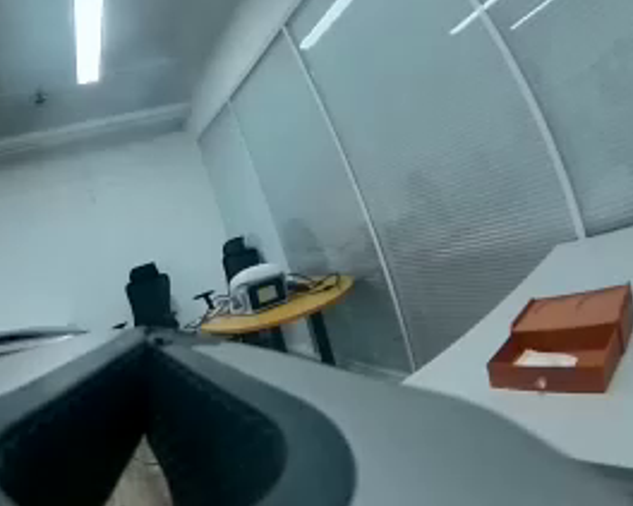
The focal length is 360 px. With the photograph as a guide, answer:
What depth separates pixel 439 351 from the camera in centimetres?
219.7

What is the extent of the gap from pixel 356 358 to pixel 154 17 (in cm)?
341.6

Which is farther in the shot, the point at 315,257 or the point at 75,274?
the point at 75,274

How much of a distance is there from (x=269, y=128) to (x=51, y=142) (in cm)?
231.7

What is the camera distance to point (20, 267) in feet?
9.808

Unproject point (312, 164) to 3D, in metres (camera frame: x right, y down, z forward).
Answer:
(-0.006, -0.581, 2.483)

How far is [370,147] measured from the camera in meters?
2.053

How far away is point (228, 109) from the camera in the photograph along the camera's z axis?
309.5cm

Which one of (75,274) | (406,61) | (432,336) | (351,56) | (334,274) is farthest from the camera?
(75,274)

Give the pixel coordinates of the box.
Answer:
(559, 336)

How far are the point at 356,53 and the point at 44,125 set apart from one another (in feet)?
11.454

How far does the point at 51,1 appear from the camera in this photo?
1933 millimetres

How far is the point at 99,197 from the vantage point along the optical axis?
11.309 feet

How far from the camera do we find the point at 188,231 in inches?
155.46

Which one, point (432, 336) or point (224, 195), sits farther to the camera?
point (224, 195)

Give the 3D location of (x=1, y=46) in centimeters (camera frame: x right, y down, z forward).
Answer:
(-273.9, -180.8, 204.6)

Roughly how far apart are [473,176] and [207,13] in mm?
2541

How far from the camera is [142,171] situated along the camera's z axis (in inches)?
145.61
